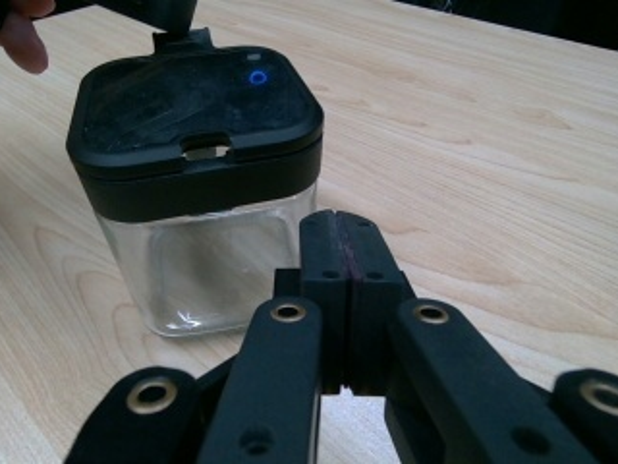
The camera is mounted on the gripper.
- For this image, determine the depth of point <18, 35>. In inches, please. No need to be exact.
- 6 inches
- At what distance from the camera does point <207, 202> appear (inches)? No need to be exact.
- 5 inches
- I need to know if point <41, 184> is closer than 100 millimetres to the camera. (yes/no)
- No
